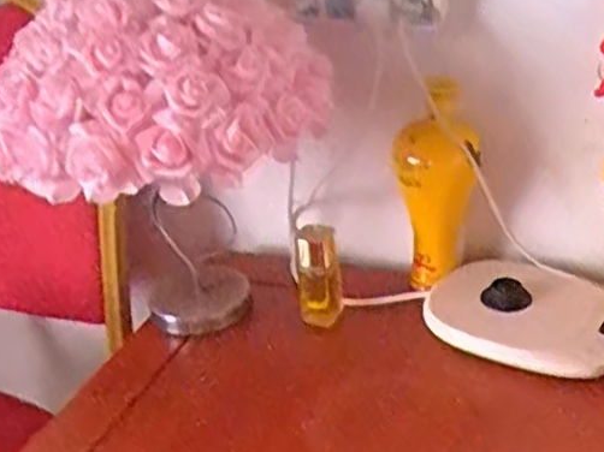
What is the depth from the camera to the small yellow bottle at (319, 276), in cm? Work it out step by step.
Edge pixels: (314, 224), (323, 327)
True span across the view ≈ 12.0 cm
Apparent span = √((323 − 314)² + (327 − 224)²) = 103 px
Focal length ≈ 850 px
Depth = focal length × true span / apparent span = 850 × 12.0 / 103 = 99.0 cm
